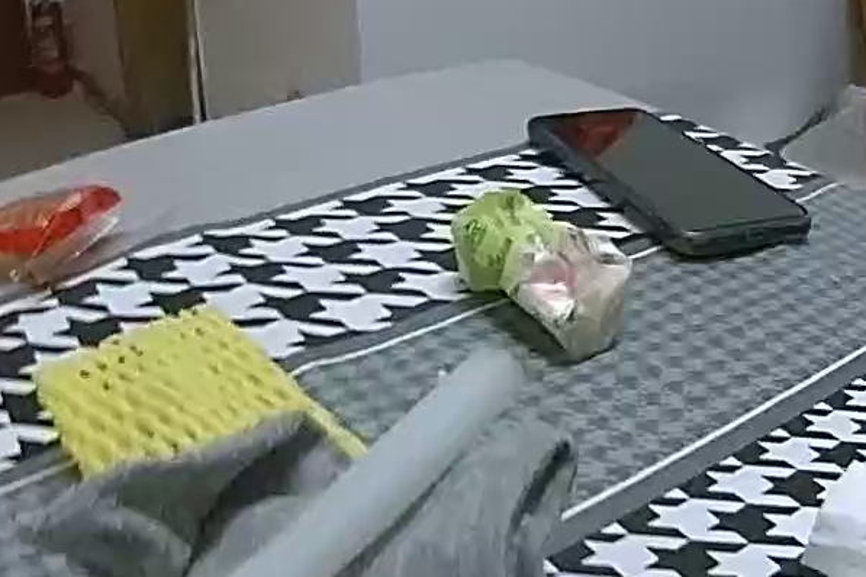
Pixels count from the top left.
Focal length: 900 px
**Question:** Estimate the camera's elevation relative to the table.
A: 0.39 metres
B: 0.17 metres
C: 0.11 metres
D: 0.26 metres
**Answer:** B: 0.17 metres

